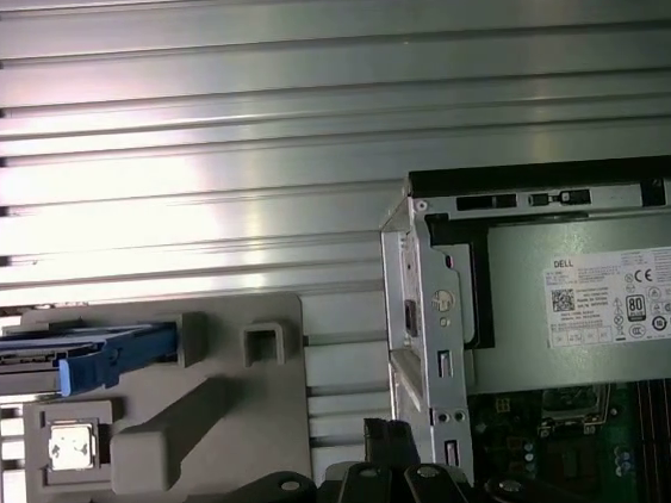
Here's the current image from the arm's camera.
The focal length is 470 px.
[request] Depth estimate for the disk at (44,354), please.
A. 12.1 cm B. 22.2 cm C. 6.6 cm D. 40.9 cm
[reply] B. 22.2 cm
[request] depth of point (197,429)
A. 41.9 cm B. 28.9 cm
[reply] B. 28.9 cm
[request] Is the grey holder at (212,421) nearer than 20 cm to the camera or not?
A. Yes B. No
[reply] B. No
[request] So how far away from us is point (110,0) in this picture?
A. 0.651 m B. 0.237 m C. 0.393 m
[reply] C. 0.393 m
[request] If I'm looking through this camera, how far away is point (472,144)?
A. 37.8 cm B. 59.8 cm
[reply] A. 37.8 cm
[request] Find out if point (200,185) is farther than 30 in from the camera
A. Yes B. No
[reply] B. No
